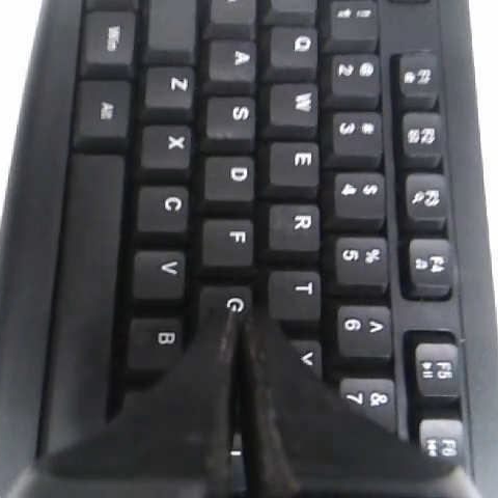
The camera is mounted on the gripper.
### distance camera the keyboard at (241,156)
about 15 centimetres

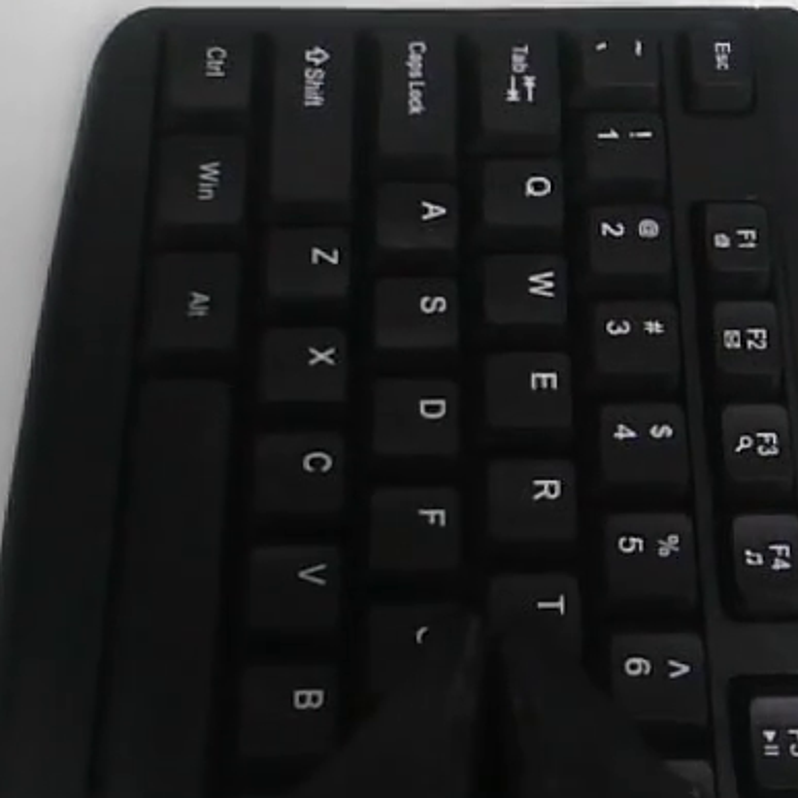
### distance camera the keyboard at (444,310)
about 18 centimetres

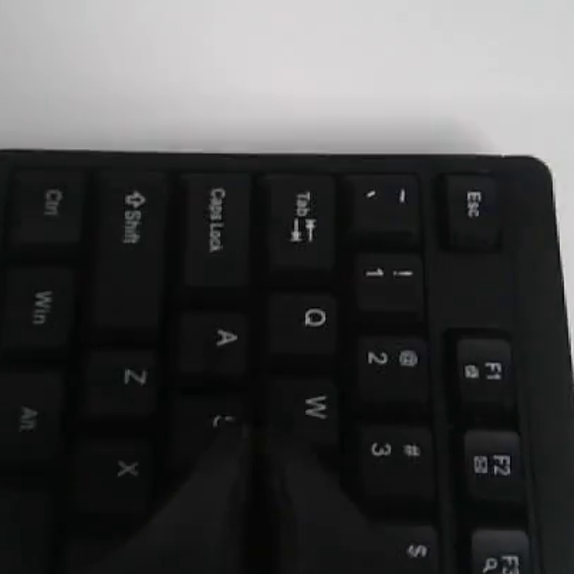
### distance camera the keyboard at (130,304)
about 15 centimetres

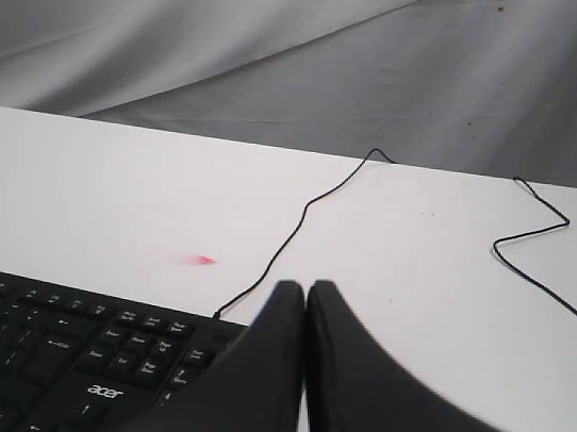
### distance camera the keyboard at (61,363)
about 32 centimetres

